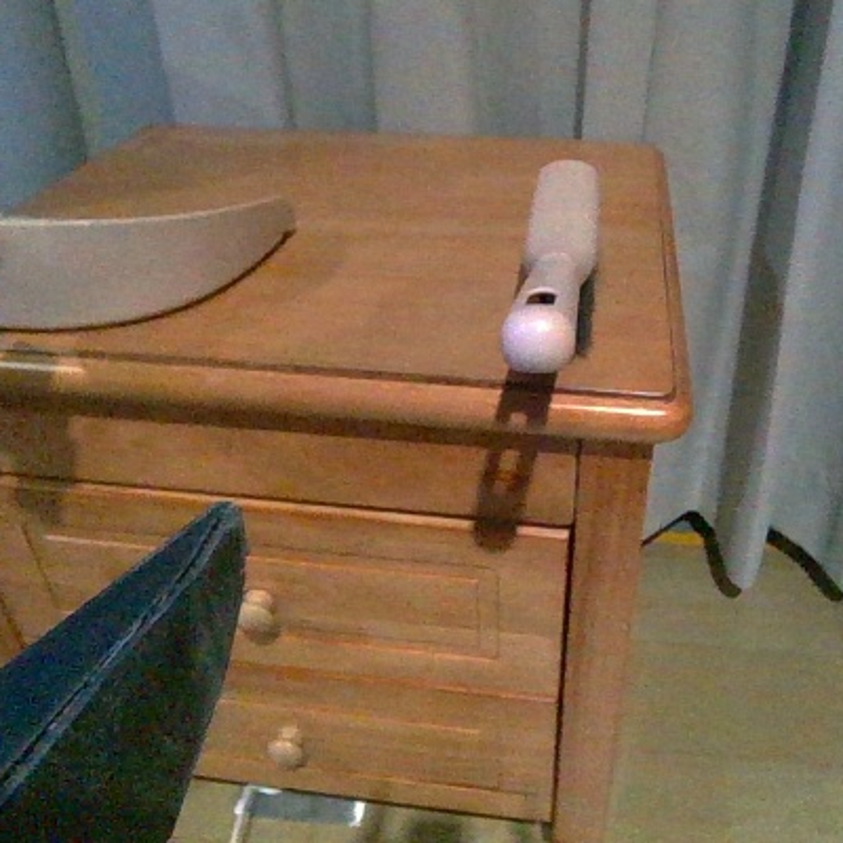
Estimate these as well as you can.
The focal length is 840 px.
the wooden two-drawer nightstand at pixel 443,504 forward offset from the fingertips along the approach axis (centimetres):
27.4
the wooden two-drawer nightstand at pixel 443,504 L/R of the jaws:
left
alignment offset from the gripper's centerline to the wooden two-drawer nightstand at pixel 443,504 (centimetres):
left by 4.6, then down by 23.1
